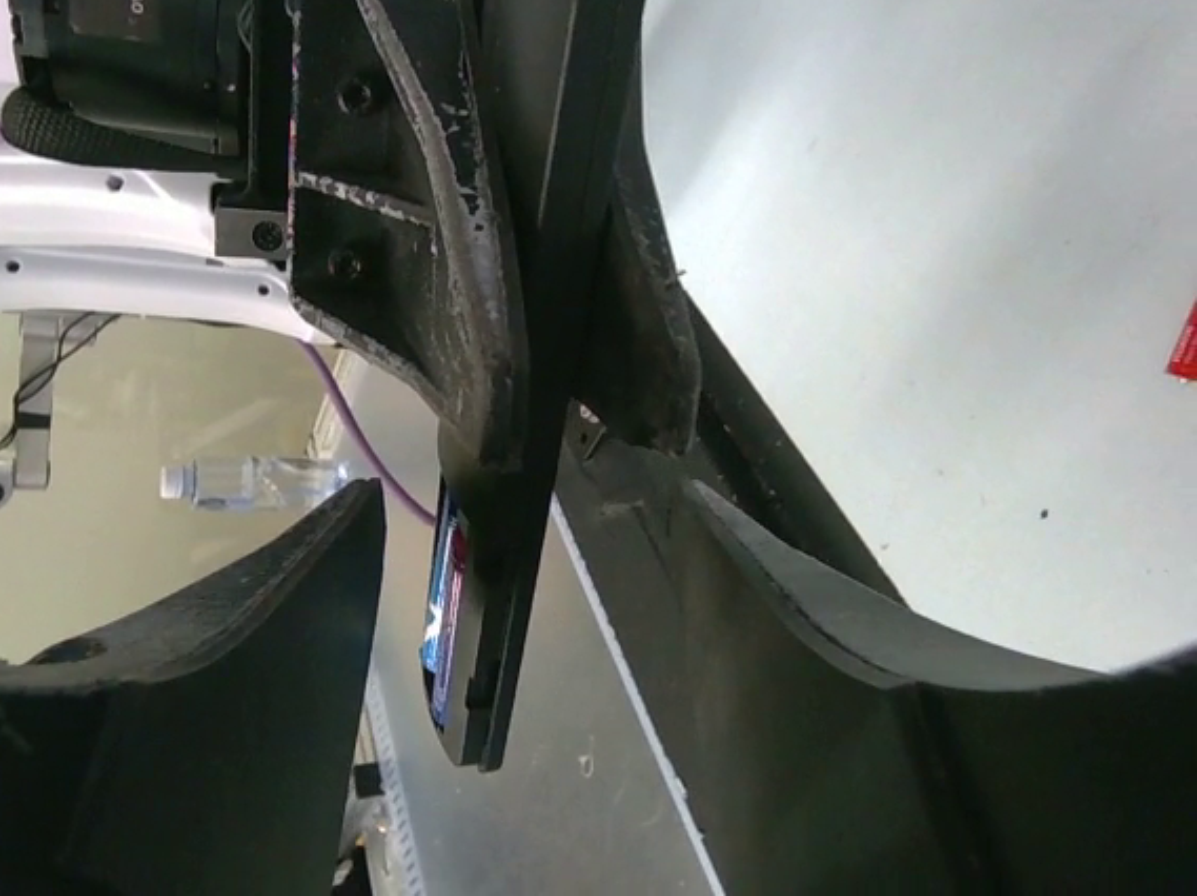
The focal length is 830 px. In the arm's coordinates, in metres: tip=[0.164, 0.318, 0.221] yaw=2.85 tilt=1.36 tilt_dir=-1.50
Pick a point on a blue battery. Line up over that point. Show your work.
Blue battery: at (447, 604)
Going straight down, the gripper lands at: (1108, 534)
Offset right in the picture: about -0.002 m
Offset up in the picture: about -0.020 m
Picture right, in the arm's axes = (cos(yaw), sin(yaw)) = (cos(2.85), sin(2.85)) = (-0.958, 0.287)
Picture up, in the arm's axes = (-sin(yaw), cos(yaw)) = (-0.287, -0.958)
Move = offset right * picture right + offset up * picture up = -0.002 * (-0.958, 0.287) + (-0.020) * (-0.287, -0.958) = (0.008, 0.019) m
Goal = tip + move = (0.164, 0.318) + (0.008, 0.019) = (0.172, 0.337) m
Length of the move = sqrt(0.008^2 + 0.019^2) = 0.021 m
Lined up before moving (within 0.02 m)? 0.021 >= 0.02, so no
